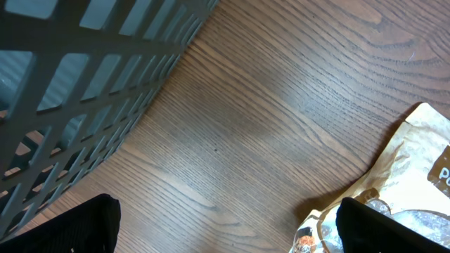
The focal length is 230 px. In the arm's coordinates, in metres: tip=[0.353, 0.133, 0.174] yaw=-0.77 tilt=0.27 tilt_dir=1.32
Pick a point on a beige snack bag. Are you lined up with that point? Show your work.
Beige snack bag: at (402, 188)
Where the gripper would land: (245, 122)
Offset right in the picture ≈ 0.165 m
Offset up in the picture ≈ -0.056 m
Picture right, in the arm's axes = (cos(yaw), sin(yaw)) = (cos(-0.77), sin(-0.77)) = (0.718, -0.696)
Picture up, in the arm's axes = (-sin(yaw), cos(yaw)) = (0.696, 0.718)
Move = offset right · picture right + offset up · picture up = 0.165 · (0.718, -0.696) + (-0.056) · (0.696, 0.718) = (0.079, -0.155) m
Goal = tip + move = (0.353, 0.133) + (0.079, -0.155) = (0.432, -0.022) m
Length of the move = √(0.079² + (-0.155)²) = 0.174 m
Lined up (within 0.02 m)? 0.174 ≥ 0.02, so no
